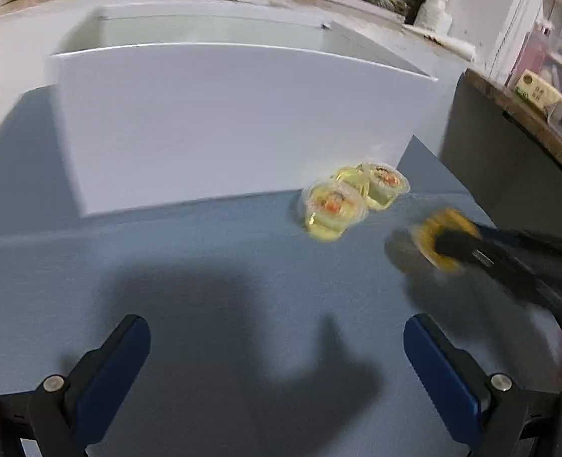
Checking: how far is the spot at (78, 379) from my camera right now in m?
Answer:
0.063
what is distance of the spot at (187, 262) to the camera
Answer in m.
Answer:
0.190
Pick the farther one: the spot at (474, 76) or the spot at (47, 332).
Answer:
spot at (474, 76)
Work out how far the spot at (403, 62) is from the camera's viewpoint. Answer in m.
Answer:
0.250
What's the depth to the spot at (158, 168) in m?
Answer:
0.190
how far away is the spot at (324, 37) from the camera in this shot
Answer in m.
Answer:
0.351
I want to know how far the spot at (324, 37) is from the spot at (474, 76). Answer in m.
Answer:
0.408
